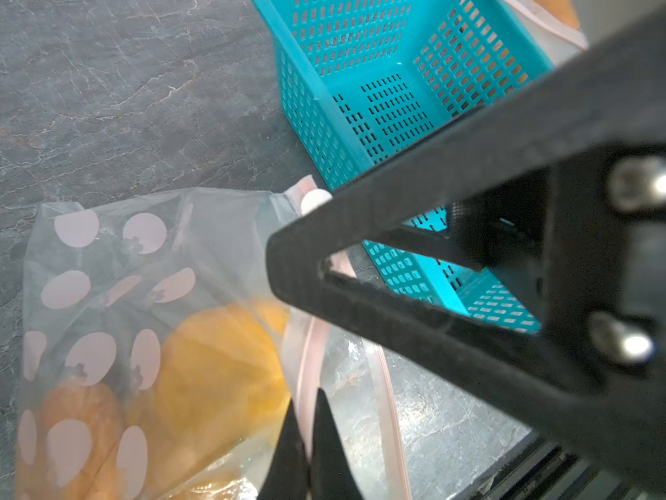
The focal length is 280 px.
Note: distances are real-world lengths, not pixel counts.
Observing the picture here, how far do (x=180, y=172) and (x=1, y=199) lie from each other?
0.134m

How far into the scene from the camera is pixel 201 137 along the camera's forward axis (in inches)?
10.55

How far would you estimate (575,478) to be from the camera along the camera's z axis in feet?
0.991

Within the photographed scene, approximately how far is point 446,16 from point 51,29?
1.361 feet

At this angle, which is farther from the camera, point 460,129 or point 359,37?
point 359,37

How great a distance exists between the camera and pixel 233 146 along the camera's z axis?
10.90 inches

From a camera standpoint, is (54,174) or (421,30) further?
(421,30)

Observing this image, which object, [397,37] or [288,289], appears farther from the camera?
[397,37]

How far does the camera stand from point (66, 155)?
221 millimetres

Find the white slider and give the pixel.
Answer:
[313, 201]

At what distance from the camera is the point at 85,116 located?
0.772ft

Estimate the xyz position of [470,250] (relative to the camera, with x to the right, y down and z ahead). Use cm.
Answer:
(6.2, 0.0, 13.4)

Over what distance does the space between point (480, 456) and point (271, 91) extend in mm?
407

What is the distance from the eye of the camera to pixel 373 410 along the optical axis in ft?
0.823

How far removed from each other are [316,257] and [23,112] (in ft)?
1.081

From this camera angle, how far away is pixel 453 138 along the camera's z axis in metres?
0.045

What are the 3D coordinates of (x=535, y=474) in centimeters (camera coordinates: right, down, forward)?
(19.6, 20.5, 29.1)

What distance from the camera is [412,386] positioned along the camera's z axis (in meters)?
0.269
